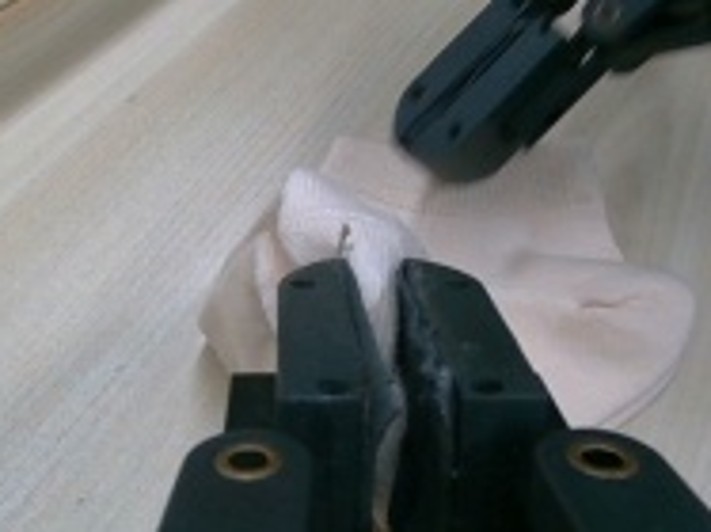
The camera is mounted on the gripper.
Prompt: the spot at (629, 115) further than 630 mm from cam
Response: no

Prompt: how much further is the spot at (568, 195) than the spot at (74, 511) from the cam
Response: My estimate is 54 mm.

Prompt: What's the camera depth reading for the spot at (134, 294)?
Response: It's roughly 193 mm from the lens.

Prompt: What's the distance to the spot at (142, 195) from the camera position?
Response: Roughly 208 mm from the viewpoint.

Prompt: For this image, determine the depth of the spot at (515, 476).
Response: About 73 mm.

Prompt: distance camera the spot at (47, 431)
Response: 171 mm, roughly.

Prompt: Say how far the spot at (47, 431) is from the spot at (568, 195).
Response: Best guess: 139 mm.

